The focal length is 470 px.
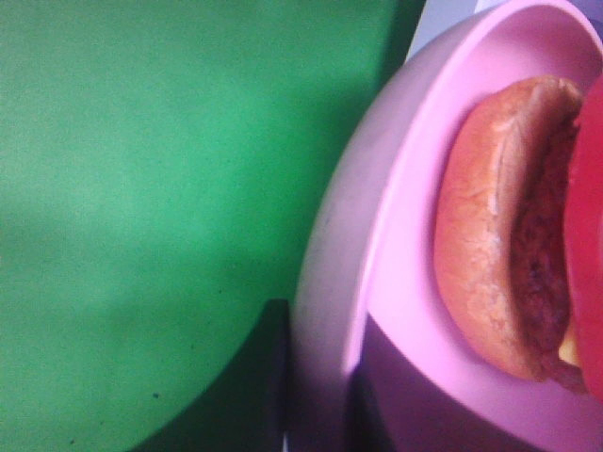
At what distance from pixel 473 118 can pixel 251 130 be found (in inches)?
3.38

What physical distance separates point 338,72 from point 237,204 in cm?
7.6

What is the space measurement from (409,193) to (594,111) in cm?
5.0

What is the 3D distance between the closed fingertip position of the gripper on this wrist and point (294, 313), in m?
0.026

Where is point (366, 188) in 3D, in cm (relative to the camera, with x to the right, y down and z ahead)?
(1.2, -0.4, 8.9)

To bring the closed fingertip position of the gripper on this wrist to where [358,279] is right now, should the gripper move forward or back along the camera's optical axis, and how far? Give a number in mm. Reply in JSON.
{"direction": "back", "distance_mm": 37}

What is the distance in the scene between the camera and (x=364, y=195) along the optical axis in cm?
8.9

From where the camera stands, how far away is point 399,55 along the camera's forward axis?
23.2 cm

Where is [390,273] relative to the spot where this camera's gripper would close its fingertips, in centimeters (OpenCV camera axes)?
(2.6, -1.2, 2.0)

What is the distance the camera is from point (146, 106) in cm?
16.1

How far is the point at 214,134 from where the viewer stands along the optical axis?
0.586 feet

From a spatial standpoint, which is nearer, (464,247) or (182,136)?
(464,247)

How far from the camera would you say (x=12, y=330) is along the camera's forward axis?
0.148m

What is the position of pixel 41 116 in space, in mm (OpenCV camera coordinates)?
(-78, -28, 143)

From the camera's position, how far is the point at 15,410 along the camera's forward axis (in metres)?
0.153

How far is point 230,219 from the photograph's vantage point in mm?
190

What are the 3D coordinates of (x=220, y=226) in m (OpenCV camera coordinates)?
(-0.033, 0.007, 0.188)

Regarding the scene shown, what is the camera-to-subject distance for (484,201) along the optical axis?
0.428 feet

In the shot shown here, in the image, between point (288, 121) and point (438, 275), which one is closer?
point (438, 275)

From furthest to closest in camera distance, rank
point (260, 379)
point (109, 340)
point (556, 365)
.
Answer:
point (109, 340) > point (556, 365) > point (260, 379)

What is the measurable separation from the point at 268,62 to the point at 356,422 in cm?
14.3

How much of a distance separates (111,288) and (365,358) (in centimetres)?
10.9

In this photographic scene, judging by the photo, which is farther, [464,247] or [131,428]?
[131,428]

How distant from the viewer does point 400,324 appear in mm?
144

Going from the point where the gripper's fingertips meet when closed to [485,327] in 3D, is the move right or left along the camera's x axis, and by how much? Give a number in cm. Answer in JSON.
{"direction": "right", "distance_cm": 5.2}

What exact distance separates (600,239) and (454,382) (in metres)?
0.076

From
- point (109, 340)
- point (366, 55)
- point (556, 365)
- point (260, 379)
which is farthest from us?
point (366, 55)
